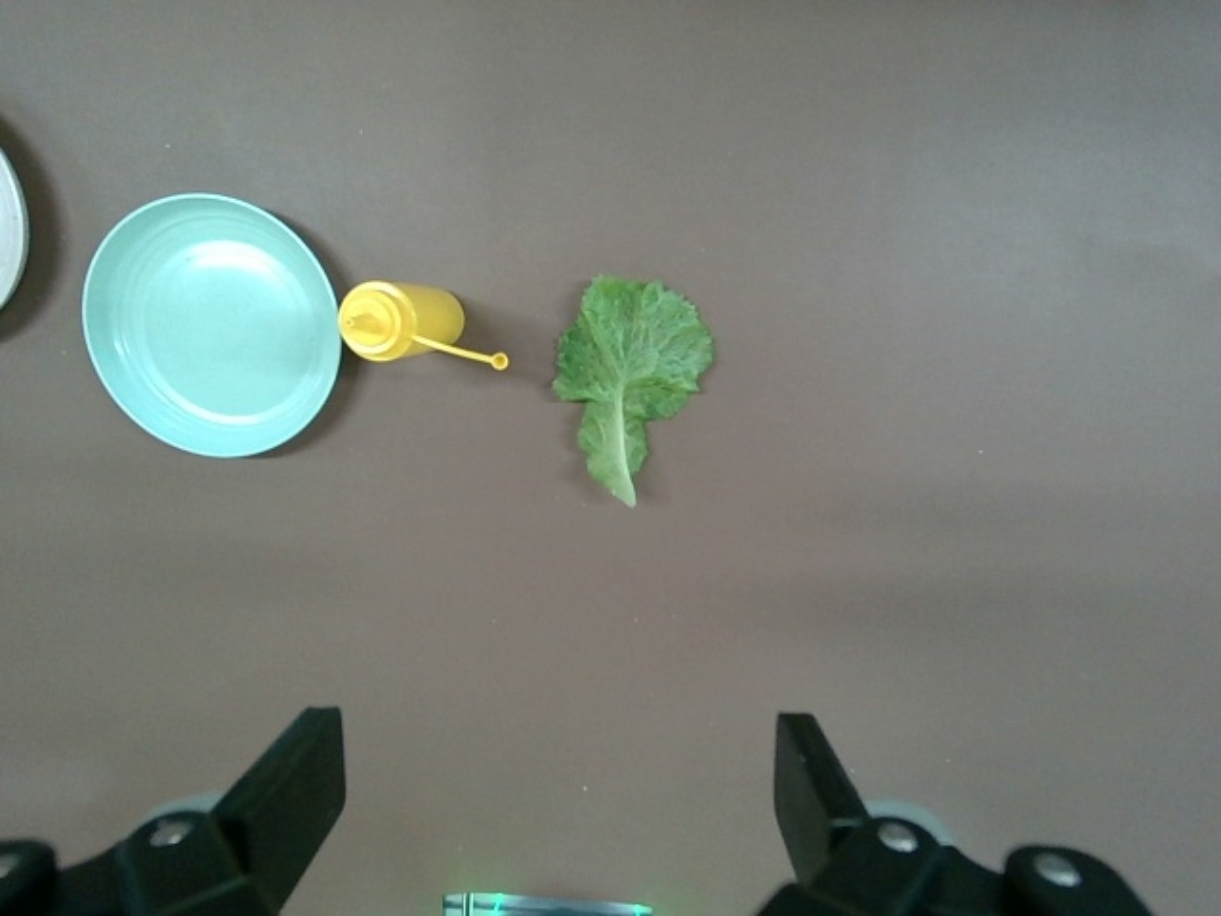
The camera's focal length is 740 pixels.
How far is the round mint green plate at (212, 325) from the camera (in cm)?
55.4
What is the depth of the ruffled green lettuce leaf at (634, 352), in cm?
57.1
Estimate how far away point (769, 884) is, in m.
0.679
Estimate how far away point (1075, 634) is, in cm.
62.4
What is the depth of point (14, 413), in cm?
60.1
